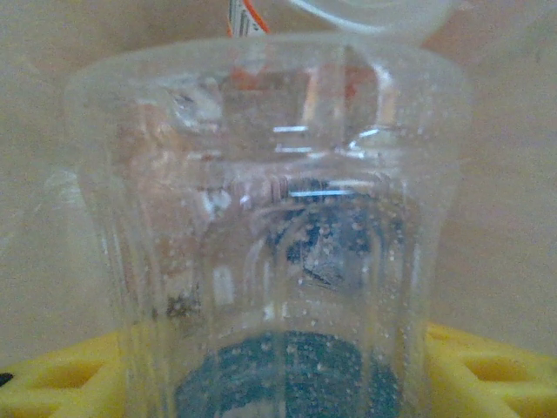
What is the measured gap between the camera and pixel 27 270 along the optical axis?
0.707 ft

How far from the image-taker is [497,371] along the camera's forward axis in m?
0.07

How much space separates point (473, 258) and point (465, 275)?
0.048 ft

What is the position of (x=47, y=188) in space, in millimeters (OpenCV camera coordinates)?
(-147, -13, 215)

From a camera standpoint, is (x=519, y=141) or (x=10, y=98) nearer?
(x=10, y=98)

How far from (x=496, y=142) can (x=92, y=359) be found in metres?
0.28

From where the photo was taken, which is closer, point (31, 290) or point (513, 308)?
point (31, 290)

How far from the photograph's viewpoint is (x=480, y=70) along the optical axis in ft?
0.81

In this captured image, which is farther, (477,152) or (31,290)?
(477,152)

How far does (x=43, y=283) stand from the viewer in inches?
8.55

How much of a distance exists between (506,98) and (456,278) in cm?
13.8

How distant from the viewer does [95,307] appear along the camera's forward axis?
22.2 centimetres

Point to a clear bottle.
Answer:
(270, 235)

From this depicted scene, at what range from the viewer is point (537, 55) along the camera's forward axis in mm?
253

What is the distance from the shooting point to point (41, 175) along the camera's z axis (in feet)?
0.70

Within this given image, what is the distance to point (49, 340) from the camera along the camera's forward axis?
219 millimetres

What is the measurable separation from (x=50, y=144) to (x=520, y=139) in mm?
329

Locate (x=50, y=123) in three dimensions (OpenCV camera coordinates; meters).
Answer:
(-0.144, -0.054, 0.213)
